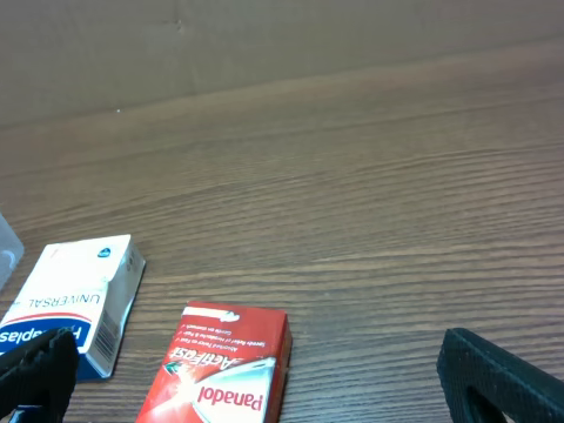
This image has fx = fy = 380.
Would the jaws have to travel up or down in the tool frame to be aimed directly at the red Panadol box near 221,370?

down

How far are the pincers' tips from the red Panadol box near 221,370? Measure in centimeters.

12.8

